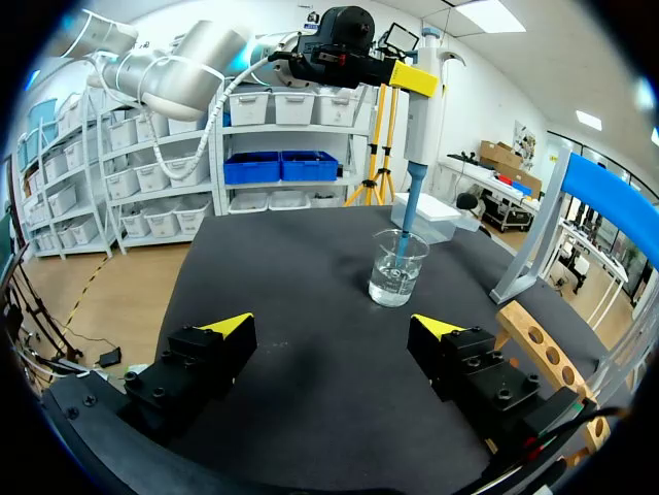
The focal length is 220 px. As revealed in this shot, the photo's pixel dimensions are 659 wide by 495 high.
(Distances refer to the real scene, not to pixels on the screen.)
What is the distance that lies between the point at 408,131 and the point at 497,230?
3266 millimetres

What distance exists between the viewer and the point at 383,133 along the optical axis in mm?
2056

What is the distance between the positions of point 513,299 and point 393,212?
1.058 feet

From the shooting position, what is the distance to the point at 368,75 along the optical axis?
16.7 centimetres

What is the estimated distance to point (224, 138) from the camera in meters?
1.43

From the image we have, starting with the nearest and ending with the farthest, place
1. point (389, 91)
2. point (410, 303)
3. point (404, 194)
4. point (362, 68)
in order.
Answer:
point (362, 68)
point (410, 303)
point (404, 194)
point (389, 91)

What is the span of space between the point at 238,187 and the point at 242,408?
1567 mm

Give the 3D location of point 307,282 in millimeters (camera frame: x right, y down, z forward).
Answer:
(-37, 57, 297)

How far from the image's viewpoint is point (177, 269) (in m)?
1.35

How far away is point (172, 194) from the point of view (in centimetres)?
133.2

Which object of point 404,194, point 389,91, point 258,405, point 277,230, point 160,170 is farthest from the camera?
point 389,91

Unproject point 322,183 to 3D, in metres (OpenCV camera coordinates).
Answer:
(-0.086, -0.446, 1.637)

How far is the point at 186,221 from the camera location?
4.824 ft

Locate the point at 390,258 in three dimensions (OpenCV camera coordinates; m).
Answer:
(0.062, 0.019, 0.233)

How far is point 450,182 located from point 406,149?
286.2cm

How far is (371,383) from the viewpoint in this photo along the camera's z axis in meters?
0.17

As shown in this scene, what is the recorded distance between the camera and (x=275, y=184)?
5.070 feet

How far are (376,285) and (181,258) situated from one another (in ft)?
5.84

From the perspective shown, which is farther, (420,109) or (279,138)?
(279,138)

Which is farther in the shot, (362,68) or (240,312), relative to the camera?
(240,312)

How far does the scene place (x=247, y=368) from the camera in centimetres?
17.4

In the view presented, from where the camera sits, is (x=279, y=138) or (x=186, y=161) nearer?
(x=186, y=161)

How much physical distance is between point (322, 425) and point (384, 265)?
181mm
